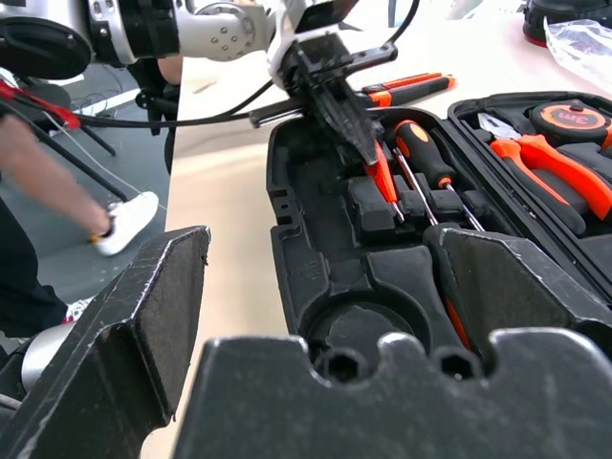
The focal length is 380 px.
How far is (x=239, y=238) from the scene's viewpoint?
0.846 feet

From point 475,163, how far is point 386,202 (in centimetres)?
7.3

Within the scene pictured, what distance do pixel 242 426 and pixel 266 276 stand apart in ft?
0.629

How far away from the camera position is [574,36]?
1.445 feet

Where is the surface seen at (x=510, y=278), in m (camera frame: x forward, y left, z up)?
(0.072, -0.040, -0.010)

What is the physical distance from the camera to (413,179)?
25.8cm

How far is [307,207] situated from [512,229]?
0.411 feet

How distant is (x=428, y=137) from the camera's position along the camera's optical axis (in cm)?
29.3

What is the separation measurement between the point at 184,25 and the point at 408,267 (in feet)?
0.844

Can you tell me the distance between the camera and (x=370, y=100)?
15.12 inches

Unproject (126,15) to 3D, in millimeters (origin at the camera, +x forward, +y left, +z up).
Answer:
(286, 132, 161)

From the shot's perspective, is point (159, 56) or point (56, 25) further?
point (159, 56)

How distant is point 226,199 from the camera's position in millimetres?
291

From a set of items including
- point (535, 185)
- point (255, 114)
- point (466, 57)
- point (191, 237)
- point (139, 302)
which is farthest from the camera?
point (466, 57)

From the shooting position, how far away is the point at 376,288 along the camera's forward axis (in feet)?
0.636

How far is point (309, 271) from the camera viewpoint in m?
0.200

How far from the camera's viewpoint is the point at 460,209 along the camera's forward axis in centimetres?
23.4

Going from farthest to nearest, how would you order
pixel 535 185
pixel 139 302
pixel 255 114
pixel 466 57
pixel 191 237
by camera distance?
pixel 466 57, pixel 255 114, pixel 535 185, pixel 191 237, pixel 139 302

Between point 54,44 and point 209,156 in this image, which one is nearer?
point 54,44

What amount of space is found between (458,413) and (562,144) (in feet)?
1.064

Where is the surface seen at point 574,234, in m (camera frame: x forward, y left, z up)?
(0.210, -0.153, -0.004)

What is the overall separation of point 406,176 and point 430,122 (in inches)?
3.12

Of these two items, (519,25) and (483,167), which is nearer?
(483,167)
